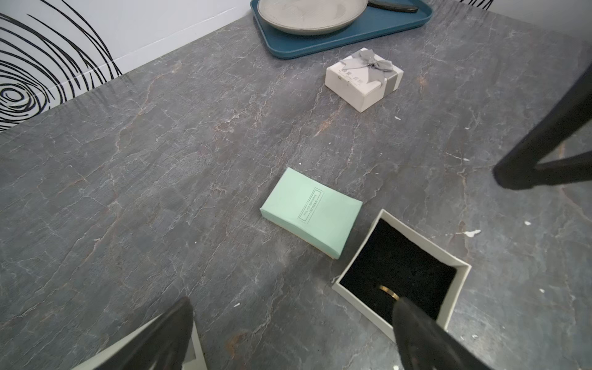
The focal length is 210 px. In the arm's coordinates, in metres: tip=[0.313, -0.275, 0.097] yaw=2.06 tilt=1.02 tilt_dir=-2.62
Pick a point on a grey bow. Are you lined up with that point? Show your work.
Grey bow: at (371, 59)
Where the gripper would land if lowered vertically: (300, 311)
Error right in the picture ≈ 0.106 m
Error up in the picture ≈ 0.287 m
Picture right, in the arm's axes = (cos(yaw), sin(yaw)) = (cos(2.06), sin(2.06)) = (-0.470, 0.883)
Picture up, in the arm's axes = (-sin(yaw), cos(yaw)) = (-0.883, -0.470)
Move = error right × picture right + error up × picture up = 0.106 × (-0.470, 0.883) + 0.287 × (-0.883, -0.470) = (-0.303, -0.041) m
Target = tip + move = (0.313, -0.275) + (-0.303, -0.041) = (0.010, -0.316) m
Distance to move = √((-0.303)² + (-0.041)²) = 0.306 m
Lined up (within 0.02 m)? 0.306 ≥ 0.02, so no
